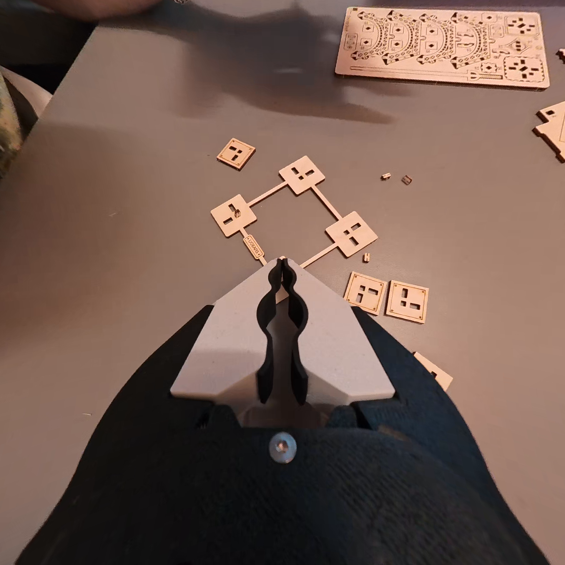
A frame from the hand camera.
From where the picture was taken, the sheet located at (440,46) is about 20.4 cm away.
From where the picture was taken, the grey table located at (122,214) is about 17.9 cm away.
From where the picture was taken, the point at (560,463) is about 11.8 cm away.
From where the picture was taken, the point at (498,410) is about 12.7 cm away.
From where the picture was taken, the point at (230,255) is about 16.3 cm away.
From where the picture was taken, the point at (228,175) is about 18.3 cm away.
